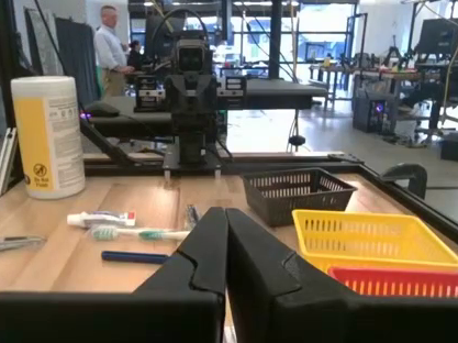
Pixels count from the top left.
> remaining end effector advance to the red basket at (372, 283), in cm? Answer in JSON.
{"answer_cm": 17.5}
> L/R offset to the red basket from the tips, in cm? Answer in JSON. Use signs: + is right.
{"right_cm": 15.5}
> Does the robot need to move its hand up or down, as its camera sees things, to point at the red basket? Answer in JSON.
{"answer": "down"}
